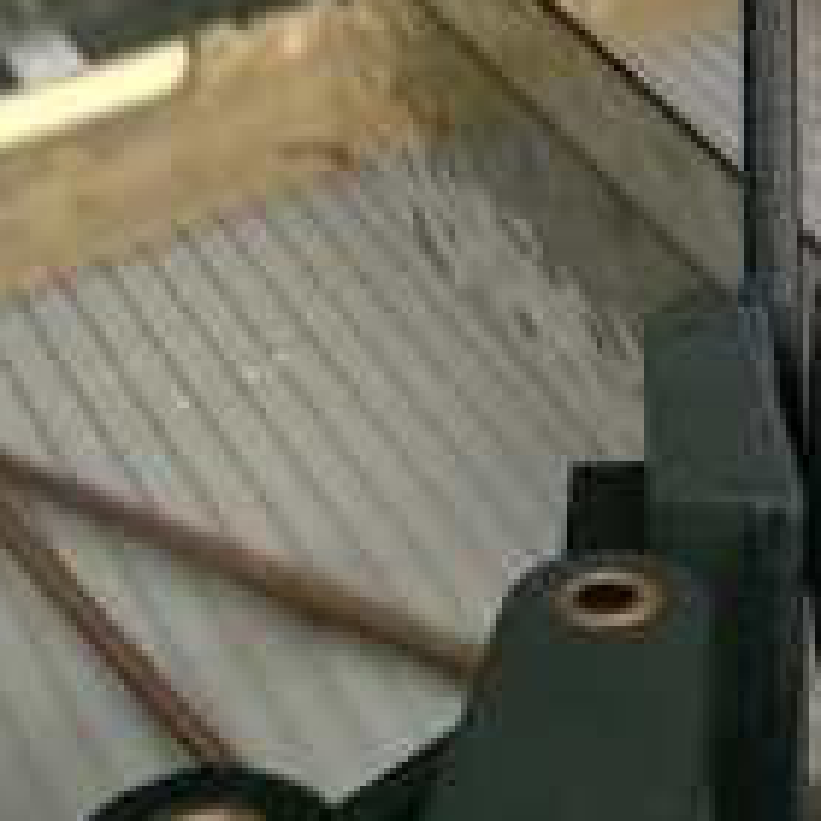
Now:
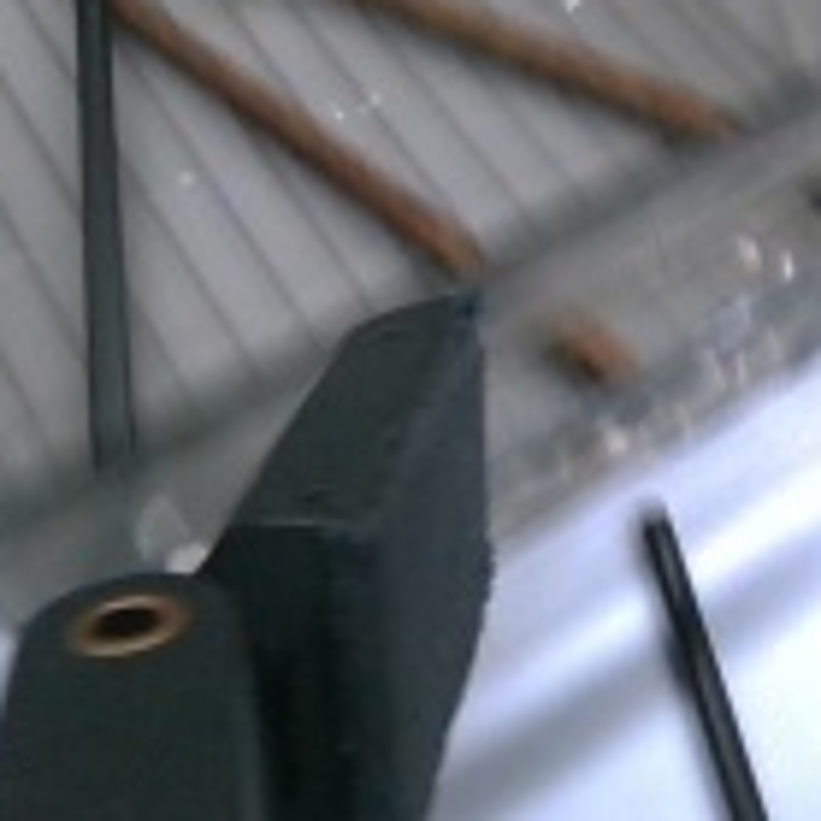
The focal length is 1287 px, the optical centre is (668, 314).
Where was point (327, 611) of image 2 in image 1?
on the gripper
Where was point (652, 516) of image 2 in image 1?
out of view
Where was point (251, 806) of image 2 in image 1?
on the gripper
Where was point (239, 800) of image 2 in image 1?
on the gripper
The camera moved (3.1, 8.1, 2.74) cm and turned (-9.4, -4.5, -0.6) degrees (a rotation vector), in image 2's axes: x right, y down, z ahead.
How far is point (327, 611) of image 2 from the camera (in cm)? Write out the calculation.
Match in image 1: it moves with the camera, so can't triangulate
Depth by eye ≈ 7.0 cm
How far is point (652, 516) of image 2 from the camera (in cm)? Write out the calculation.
Match in image 1: out of view, so can't triangulate
Depth by eye ≈ 19.5 cm
